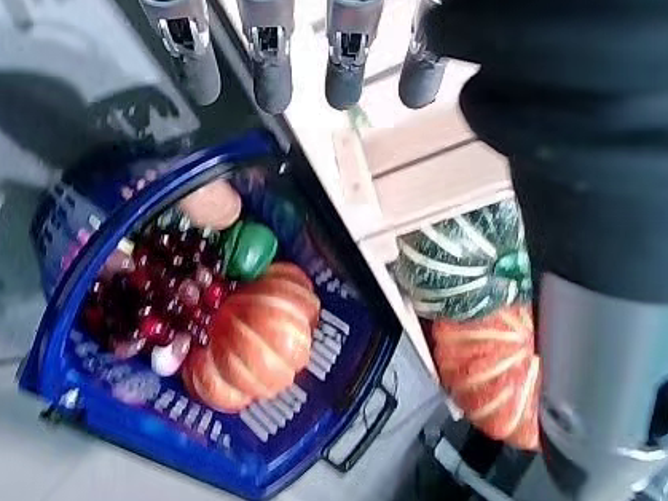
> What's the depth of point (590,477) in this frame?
9.9 cm or so.
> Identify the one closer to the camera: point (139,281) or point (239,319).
Point (139,281) is closer.
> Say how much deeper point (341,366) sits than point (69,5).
Approximately 13.9 cm.
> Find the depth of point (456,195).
Maybe 46.0 cm.
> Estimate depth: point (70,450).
About 88.9 cm from the camera.
